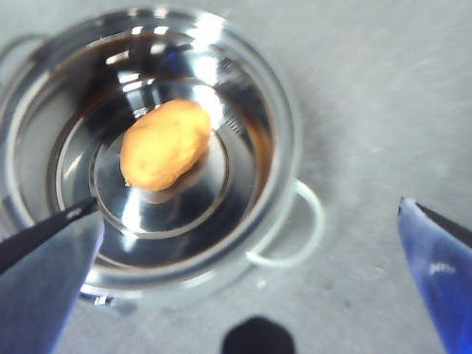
[request] Measure the width of the potato from the image.
[reply] approximately 2.5 in
[request] i need the depth for the pot
[reply] approximately 13.7 in
[request] Depth to the potato, please.
[reply] approximately 14.3 in
[request] Estimate how far the potato located at (166, 144) lies from the pot located at (282, 128) in the physical scene.
[reply] approximately 4.0 in
